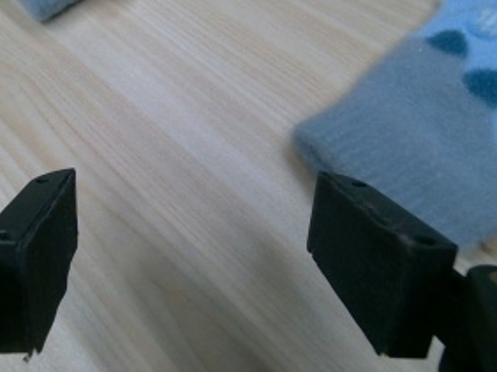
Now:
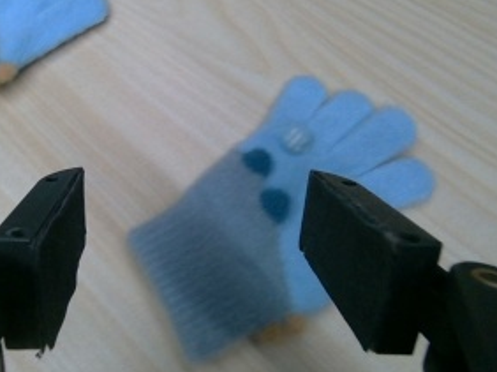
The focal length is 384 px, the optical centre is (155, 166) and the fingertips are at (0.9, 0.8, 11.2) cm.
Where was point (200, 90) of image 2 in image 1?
out of view
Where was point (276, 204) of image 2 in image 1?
[490, 83]
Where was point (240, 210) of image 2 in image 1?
[435, 98]
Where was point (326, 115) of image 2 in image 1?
out of view
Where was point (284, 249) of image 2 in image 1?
out of view
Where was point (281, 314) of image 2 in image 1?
out of view
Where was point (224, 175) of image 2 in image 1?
[404, 63]
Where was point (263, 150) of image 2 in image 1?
[456, 31]
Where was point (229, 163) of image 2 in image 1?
[408, 50]
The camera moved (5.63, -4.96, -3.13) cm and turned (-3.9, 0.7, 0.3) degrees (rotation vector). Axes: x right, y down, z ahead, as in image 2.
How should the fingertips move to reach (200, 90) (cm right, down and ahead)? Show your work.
Match in image 1: out of view, so can't triangulate
Depth ≈ 18.7 cm
Right of the camera = (x − centre x) × depth ÷ focal length = (200 − 155) × 18.7 ÷ 384 = 2.2 cm
Down from the camera = (y − centre y) × depth ÷ focal length = (90 − 166) × 18.7 ÷ 384 = -3.7 cm
Offset = (right, down, depth) − fingertips = (2.2, -3.7, 18.7) − (0.9, 0.8, 11.2) = (1.3, -4.5, 7.5) cm
Is that point where the fingertips would close? no
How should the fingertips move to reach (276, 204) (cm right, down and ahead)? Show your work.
Match in image 1: (490, 83)
Lens distortion: small
With the camera's turn undone = (490, 83) rotated by (3.9, -0.7, -0.3) degrees = (487, 54)
Parallax in x = 487 − 276 = 211 px
Pixels from centre = 487 − 155 = 332 px
Depth = (focal length × move right − pixels from centre × move ahead) ÷ parallax = (384 × 5.63 − 332 × (-3.13)) ÷ 211 = (2161.92 − (-1039.16)) ÷ 211 = 3201.08 ÷ 211 = 15.2 cm
Right of the camera = (x − centre x) × depth ÷ focal length = (276 − 155) × 15.2 ÷ 384 = 4.8 cm
Down from the camera = (y − centre y) × depth ÷ focal length = (204 − 166) × 15.2 ÷ 384 = 1.5 cm
Offset = (right, down, depth) − fingertips = (4.8, 1.5, 15.2) − (0.9, 0.8, 11.2) = (3.9, 0.7, 4.0) cm
Is that point where the fingertips would close? no
